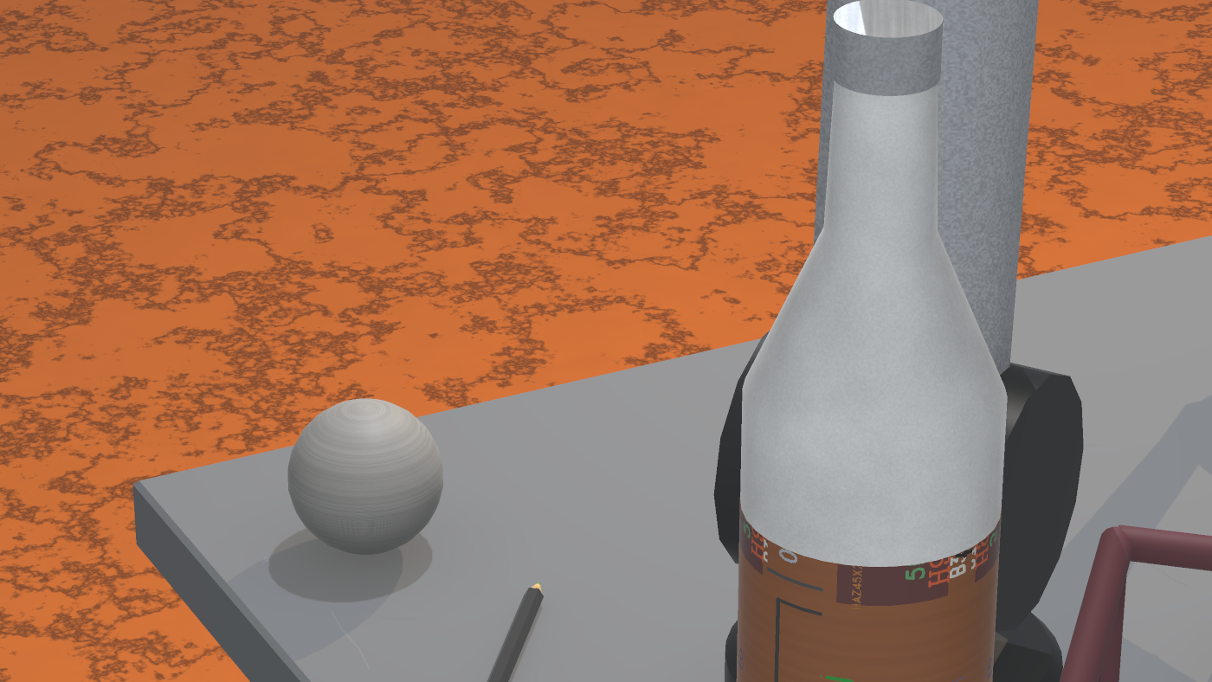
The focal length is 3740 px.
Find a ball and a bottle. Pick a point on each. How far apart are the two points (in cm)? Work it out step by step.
Ball: at (365, 476), depth ≈ 133.5 cm
Bottle: at (873, 406), depth ≈ 104.0 cm
Difference in the image plane ≈ 16.3 cm
Depth difference = 133.5 − 104.0 = 29.5 cm
Total distance = √(difference in the image plane² + depth difference²) = √(16.3² + 29.5²) = 33.7 cm
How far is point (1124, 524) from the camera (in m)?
1.391
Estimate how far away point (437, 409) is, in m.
3.113
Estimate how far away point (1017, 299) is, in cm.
156.6
